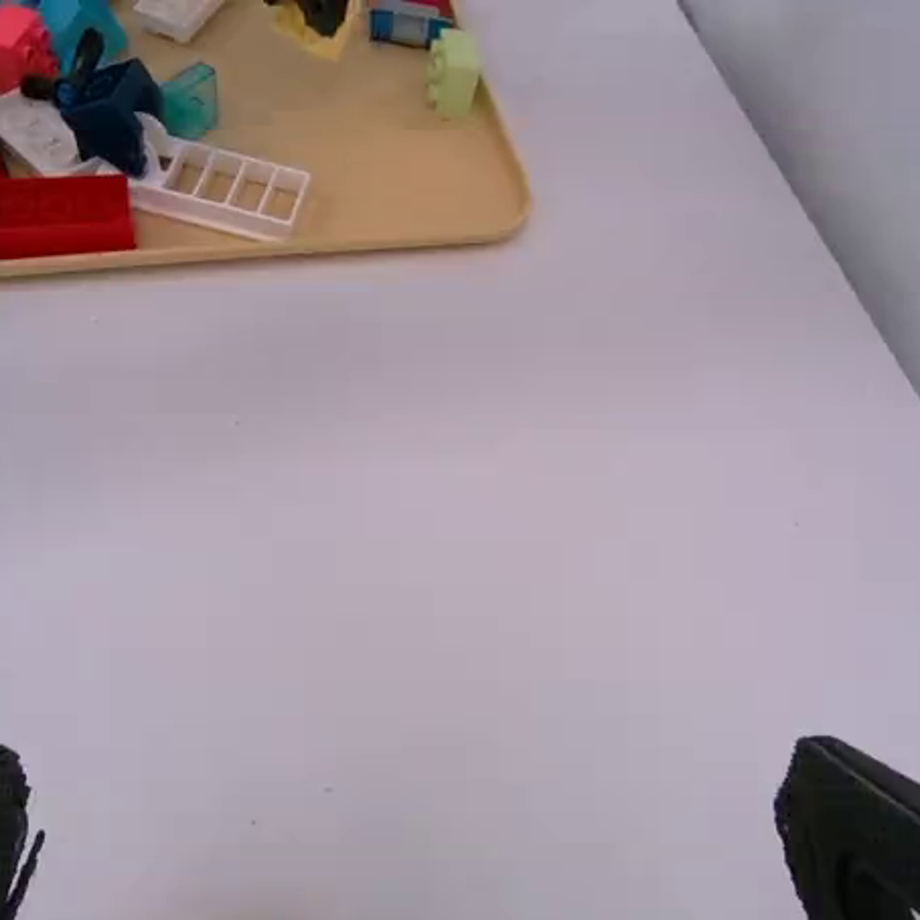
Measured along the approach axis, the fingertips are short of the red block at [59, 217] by 297 mm.
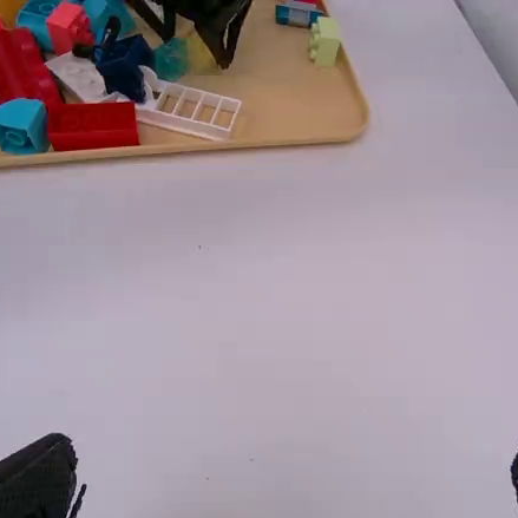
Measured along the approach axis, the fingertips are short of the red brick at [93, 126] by 297 mm.
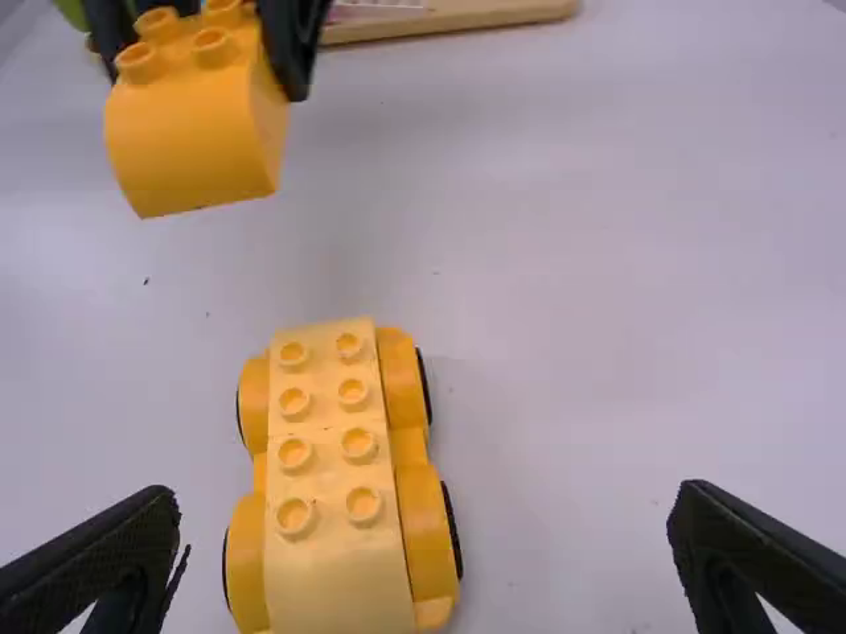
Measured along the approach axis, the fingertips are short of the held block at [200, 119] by 40 mm.
